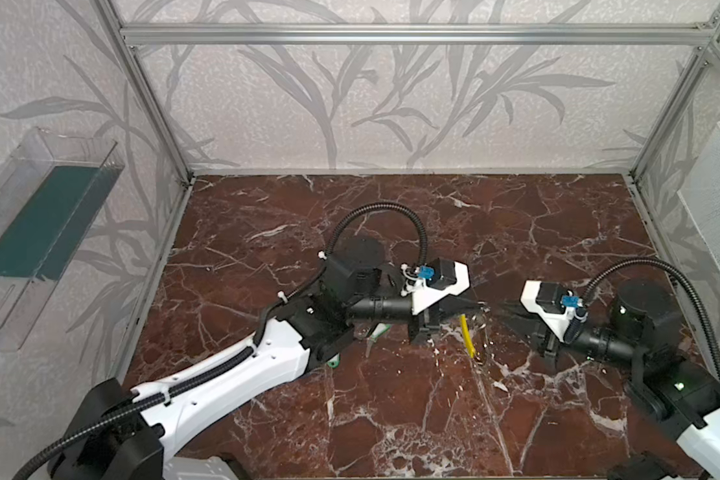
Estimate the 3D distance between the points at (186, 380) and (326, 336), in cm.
16.5
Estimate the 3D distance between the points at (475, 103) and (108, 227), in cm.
83.9
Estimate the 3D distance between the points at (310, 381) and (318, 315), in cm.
36.4
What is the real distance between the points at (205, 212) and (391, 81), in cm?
54.6
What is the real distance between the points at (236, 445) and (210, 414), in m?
0.408
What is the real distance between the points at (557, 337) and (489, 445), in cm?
32.1
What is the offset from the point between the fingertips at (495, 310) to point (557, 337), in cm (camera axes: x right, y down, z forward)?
6.3, 1.9, -7.9
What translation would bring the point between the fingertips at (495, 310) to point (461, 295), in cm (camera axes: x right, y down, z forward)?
-6.5, -3.9, -10.4
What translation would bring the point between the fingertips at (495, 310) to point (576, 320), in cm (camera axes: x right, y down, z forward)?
7.4, -1.1, -11.3
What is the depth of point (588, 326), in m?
0.622
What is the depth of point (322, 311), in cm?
60.0
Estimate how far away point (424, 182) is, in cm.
122.7
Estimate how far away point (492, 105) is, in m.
1.139
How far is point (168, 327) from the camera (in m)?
0.965
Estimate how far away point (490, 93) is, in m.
1.108
